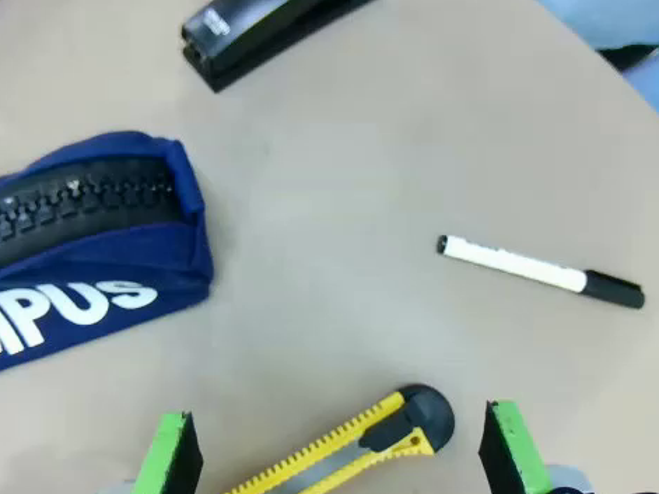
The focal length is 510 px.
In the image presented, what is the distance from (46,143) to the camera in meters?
0.241

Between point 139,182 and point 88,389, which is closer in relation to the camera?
point 139,182

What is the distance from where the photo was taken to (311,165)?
0.853 feet

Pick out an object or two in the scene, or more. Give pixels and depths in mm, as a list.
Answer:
- yellow knife (318, 469): 229 mm

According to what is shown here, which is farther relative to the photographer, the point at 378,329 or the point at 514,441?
the point at 378,329

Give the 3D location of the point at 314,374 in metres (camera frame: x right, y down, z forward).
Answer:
(-0.007, 0.061, 0.241)

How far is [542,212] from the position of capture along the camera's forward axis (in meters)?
0.276

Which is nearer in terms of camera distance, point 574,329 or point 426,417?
point 426,417

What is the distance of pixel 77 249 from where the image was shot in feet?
0.527

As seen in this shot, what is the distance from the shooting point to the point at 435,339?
9.97 inches

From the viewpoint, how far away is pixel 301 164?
0.259m

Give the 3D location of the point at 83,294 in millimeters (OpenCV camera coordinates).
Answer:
(-107, 19, 204)

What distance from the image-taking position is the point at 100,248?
0.544ft

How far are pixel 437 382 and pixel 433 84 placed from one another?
0.540 ft

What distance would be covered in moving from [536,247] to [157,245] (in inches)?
7.92

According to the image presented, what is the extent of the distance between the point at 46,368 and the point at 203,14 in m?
0.191

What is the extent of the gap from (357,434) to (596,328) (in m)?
0.155

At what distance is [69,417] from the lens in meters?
0.219
